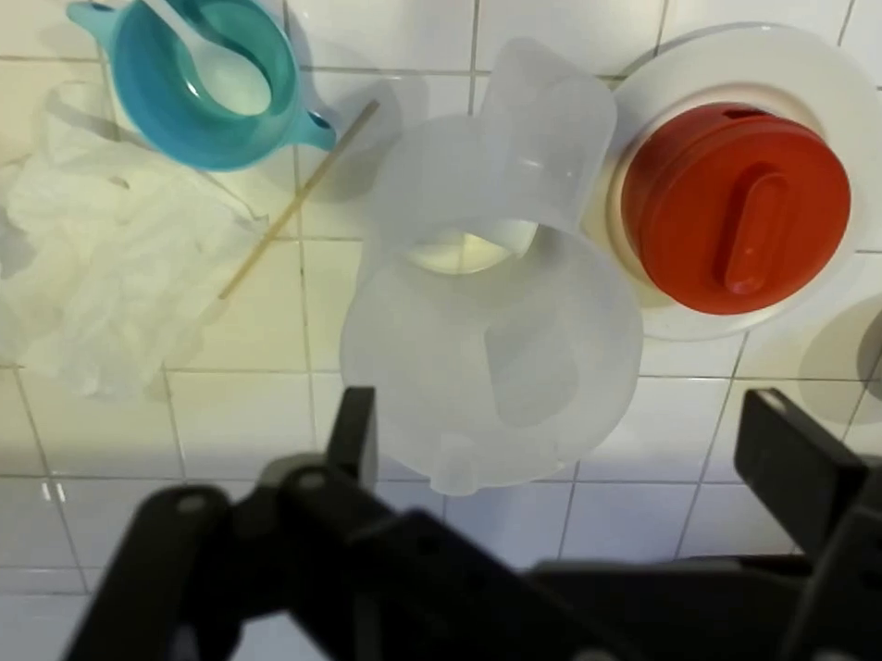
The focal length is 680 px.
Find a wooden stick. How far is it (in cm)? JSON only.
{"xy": [368, 112], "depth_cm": 42.5}
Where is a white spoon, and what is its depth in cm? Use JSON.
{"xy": [236, 86], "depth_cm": 39.2}
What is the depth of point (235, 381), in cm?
52.7
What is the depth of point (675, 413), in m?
0.56
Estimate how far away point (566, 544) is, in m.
0.63
